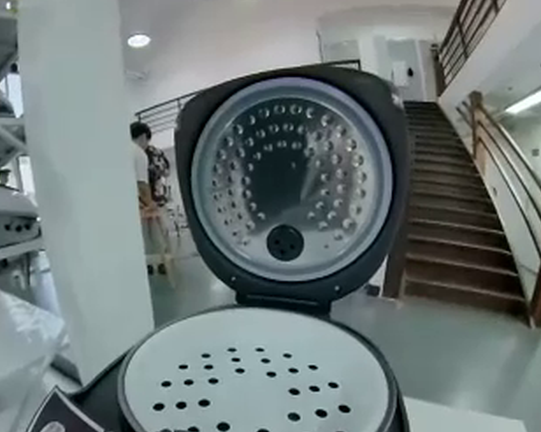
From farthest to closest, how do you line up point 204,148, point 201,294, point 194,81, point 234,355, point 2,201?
point 194,81 > point 201,294 > point 2,201 > point 204,148 > point 234,355

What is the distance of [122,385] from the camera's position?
0.515 ft

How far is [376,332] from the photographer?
67.75 inches

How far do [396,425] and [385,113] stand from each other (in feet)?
0.927

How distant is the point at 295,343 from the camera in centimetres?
30.1

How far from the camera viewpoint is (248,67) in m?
6.658

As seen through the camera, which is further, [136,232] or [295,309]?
[136,232]

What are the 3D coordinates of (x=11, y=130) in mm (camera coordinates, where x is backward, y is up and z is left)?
(-606, 346, 758)

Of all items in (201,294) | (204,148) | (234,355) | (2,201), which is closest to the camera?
(234,355)

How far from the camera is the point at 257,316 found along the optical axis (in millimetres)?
323

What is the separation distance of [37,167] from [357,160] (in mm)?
784

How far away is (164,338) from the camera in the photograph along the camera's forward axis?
0.809ft

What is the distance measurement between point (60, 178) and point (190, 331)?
0.598 m

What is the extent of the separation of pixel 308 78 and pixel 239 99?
2.97 inches

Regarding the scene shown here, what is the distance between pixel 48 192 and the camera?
59.0cm

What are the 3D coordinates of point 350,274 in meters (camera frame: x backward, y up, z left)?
(-0.326, -0.065, -0.096)

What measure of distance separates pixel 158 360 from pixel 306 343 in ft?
0.563

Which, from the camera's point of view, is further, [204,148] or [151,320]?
[151,320]

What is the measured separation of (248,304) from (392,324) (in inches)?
72.51

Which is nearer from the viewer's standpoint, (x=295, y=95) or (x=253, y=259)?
(x=295, y=95)

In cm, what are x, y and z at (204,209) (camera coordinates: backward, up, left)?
(-35.2, 1.0, 8.4)

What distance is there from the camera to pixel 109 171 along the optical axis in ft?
2.292

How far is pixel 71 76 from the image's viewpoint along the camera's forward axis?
0.599m
